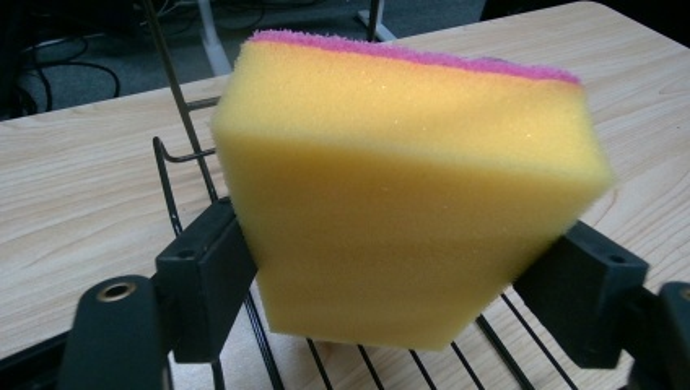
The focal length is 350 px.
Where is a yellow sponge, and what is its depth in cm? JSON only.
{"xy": [399, 202], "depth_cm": 5.9}
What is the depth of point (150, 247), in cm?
19.8
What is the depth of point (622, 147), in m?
0.285
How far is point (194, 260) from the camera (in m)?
0.063
